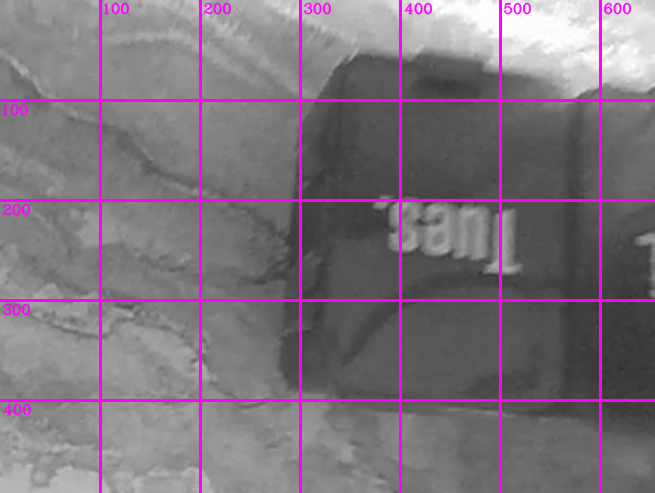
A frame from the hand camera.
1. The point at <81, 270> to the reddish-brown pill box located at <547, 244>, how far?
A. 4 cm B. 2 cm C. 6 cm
C. 6 cm
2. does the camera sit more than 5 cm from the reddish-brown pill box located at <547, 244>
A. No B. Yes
B. Yes
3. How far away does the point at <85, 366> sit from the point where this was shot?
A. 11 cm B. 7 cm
A. 11 cm
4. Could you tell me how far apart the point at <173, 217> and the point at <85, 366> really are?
2 cm
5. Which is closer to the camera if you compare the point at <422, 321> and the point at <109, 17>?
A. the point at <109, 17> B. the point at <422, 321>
B. the point at <422, 321>
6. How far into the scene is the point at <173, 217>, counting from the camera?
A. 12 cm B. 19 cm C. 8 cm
A. 12 cm
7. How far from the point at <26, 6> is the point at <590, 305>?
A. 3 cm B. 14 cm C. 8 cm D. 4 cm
C. 8 cm
